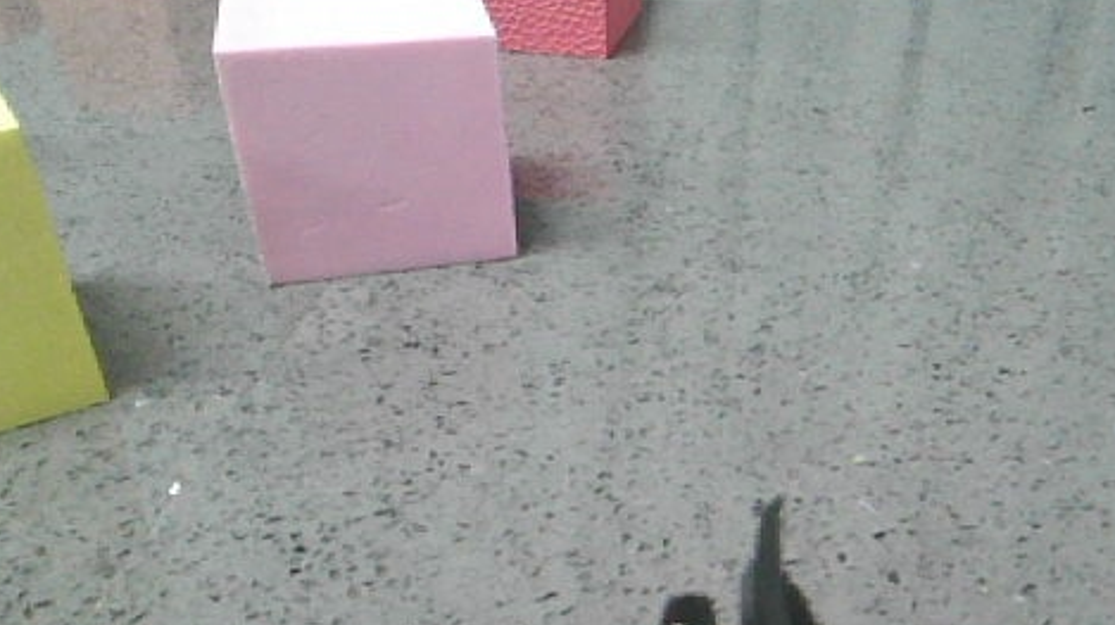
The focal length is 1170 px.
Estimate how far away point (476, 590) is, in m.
0.21
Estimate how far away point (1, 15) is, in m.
0.47
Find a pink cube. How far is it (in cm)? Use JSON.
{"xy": [360, 77], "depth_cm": 27.2}
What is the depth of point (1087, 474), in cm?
23.7
